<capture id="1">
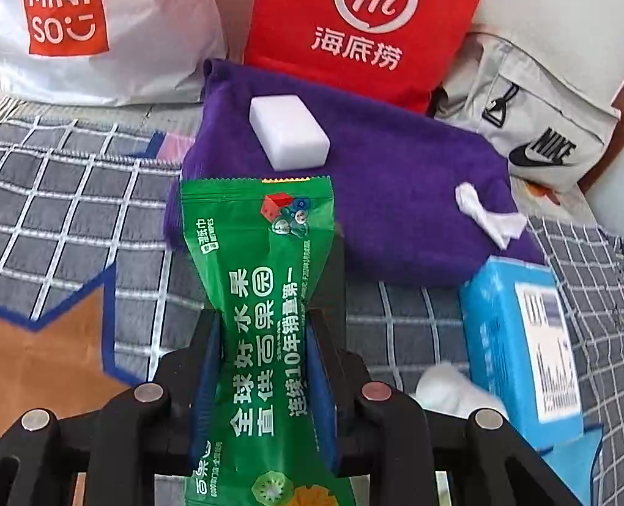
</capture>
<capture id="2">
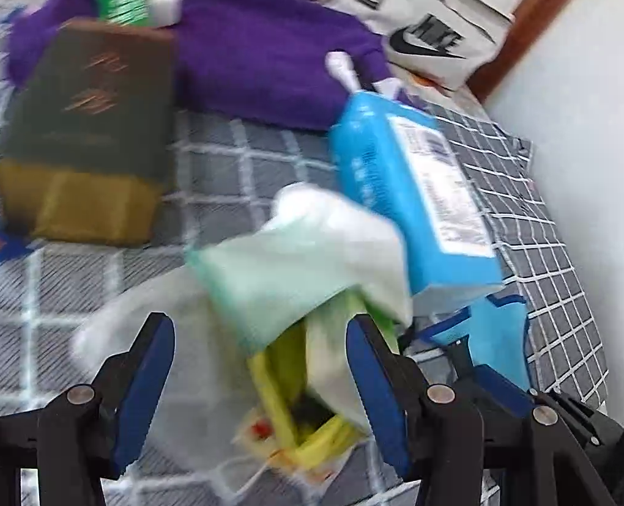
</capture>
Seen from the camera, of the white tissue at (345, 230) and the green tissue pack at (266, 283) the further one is the white tissue.
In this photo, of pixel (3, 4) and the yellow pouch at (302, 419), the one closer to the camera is the yellow pouch at (302, 419).
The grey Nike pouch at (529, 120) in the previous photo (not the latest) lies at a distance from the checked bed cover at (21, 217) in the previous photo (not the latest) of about 56.8 cm.
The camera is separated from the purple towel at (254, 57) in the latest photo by 31.2 cm.
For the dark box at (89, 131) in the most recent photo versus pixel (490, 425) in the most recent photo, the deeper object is the dark box at (89, 131) in the most recent photo.
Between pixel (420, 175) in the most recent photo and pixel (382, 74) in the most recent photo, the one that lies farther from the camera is pixel (382, 74) in the most recent photo.
